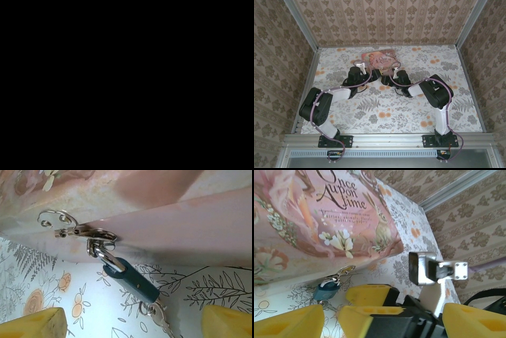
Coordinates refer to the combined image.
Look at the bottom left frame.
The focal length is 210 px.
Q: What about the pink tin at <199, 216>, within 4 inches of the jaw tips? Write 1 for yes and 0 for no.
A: 1
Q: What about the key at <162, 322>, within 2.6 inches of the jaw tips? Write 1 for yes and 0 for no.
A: 1
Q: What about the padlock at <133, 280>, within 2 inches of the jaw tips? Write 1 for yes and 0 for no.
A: 1
